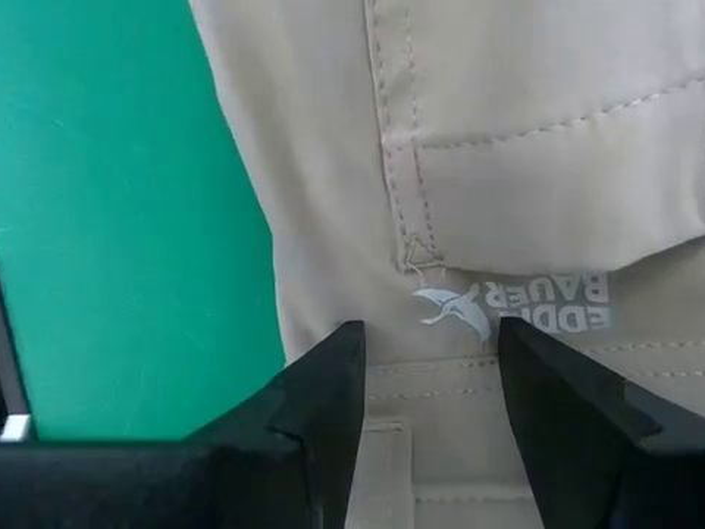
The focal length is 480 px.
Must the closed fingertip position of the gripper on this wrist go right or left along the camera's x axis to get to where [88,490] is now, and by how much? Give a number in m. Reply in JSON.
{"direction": "left", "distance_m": 0.038}

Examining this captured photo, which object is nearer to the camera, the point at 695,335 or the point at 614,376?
the point at 614,376

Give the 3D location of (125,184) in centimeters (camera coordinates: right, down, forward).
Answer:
(-6.2, -2.2, 13.5)

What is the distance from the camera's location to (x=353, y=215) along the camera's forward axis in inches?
4.13

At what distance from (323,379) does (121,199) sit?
9.3 centimetres

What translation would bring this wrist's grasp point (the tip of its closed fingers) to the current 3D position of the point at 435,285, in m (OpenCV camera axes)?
(-0.001, -0.014, -0.004)

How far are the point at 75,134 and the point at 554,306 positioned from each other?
0.426 ft

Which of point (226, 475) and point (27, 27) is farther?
point (27, 27)

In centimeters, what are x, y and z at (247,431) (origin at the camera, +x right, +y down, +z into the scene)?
(-1.3, 2.0, 5.9)

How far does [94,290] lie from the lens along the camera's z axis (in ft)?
0.479

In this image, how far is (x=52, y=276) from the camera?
14.6cm

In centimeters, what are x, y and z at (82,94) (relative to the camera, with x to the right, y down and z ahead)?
(-7.0, -4.4, 12.9)

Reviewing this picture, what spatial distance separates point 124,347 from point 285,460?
11.8 cm

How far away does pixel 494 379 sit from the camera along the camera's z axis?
4.24 inches

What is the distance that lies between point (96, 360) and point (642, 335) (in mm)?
154

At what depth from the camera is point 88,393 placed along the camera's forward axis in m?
0.158

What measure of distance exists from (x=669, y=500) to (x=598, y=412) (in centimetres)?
1.5

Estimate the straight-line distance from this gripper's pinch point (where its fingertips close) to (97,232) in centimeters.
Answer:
10.1

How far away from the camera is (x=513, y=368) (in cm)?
9.6

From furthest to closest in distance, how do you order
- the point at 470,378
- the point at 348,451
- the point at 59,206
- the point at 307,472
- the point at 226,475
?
the point at 59,206, the point at 470,378, the point at 348,451, the point at 307,472, the point at 226,475

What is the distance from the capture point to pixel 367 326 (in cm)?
10.9

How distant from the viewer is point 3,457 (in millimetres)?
36

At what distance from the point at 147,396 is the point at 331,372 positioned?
102 millimetres

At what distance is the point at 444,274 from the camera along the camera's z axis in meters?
0.103

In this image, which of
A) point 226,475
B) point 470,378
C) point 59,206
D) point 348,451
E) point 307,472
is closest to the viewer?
point 226,475

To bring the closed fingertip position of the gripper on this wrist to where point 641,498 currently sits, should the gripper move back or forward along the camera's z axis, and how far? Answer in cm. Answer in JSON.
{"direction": "back", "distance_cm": 5.4}

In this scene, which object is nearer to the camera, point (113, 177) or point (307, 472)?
point (307, 472)
